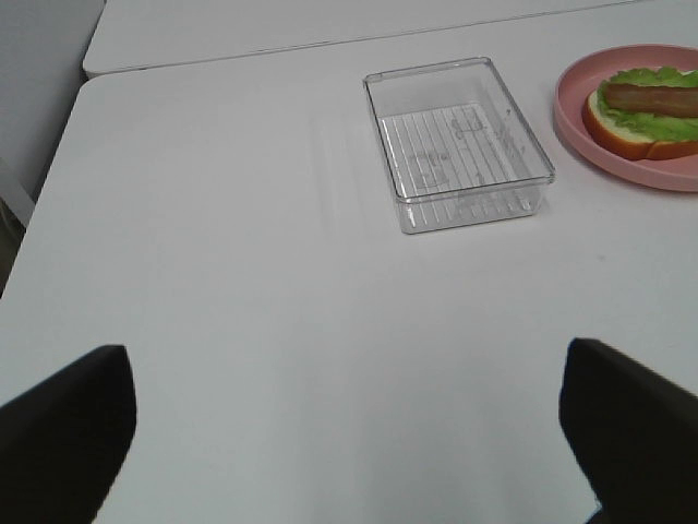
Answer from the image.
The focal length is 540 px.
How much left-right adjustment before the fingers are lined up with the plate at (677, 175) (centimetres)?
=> 28.6 cm to the right
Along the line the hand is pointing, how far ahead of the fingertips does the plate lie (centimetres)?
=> 34.5 cm
